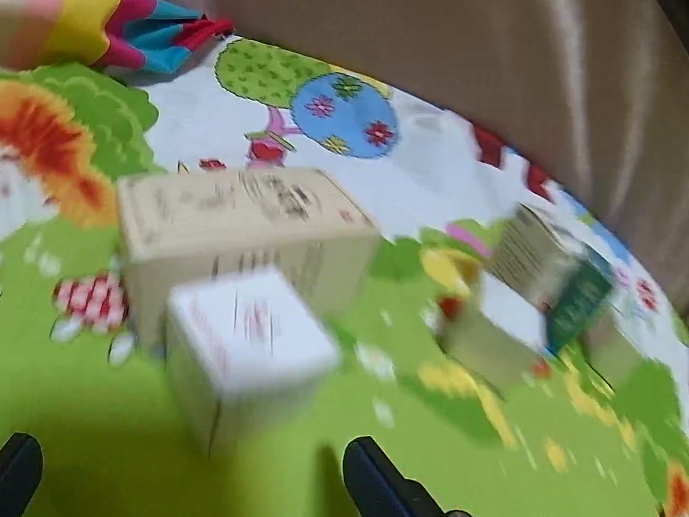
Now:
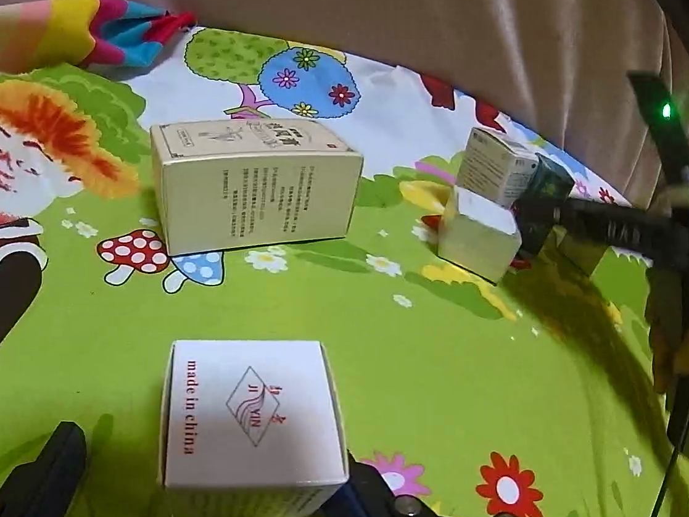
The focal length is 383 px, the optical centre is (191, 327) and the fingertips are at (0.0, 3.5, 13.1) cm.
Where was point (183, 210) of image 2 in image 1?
[146, 289]
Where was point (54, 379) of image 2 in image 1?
out of view
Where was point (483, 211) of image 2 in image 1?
[508, 312]
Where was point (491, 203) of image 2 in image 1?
[520, 298]
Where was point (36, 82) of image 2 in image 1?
[33, 84]
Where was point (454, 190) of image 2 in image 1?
[482, 274]
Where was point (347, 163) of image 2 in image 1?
[357, 244]
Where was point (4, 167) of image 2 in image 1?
out of view
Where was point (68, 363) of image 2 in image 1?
out of view
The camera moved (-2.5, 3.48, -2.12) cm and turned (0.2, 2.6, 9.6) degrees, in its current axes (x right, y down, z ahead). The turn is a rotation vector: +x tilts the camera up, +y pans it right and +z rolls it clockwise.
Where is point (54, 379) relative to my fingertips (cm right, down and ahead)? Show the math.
In image 1: out of view, so can't triangulate
Depth by eye ≈ 13.8 cm
Right of the camera ≈ -5.2 cm
Down from the camera ≈ 2.0 cm
Offset = (right, down, depth) - fingertips = (-5.2, 2.0, 13.8) - (0.0, 3.5, 13.1) = (-5.2, -1.5, 0.7) cm
Between the fingers? no
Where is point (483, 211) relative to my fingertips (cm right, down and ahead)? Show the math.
In image 1: (508, 312)
Lens distortion: too large to triangulate
Depth by eye ≈ 16.2 cm
Right of the camera ≈ 16.6 cm
Down from the camera ≈ -6.6 cm
Offset = (right, down, depth) - fingertips = (16.6, -6.6, 16.2) - (0.0, 3.5, 13.1) = (16.6, -10.1, 3.1) cm
Between the fingers? no
